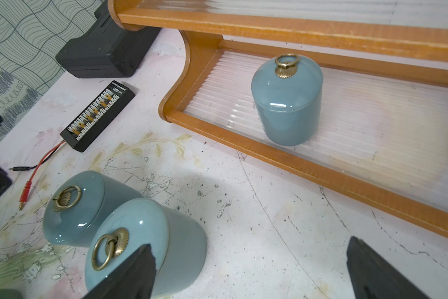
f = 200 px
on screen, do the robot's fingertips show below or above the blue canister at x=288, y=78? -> below
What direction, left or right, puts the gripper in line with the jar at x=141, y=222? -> left
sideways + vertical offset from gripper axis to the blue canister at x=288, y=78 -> right: 1.5 in; up: 1.9 in
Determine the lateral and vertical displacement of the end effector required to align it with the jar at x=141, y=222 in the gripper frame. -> left: 3.8 in; down: 2.1 in
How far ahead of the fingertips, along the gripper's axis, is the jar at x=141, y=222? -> roughly 2.5 in
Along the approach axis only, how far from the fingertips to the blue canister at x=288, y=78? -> roughly 5.5 in
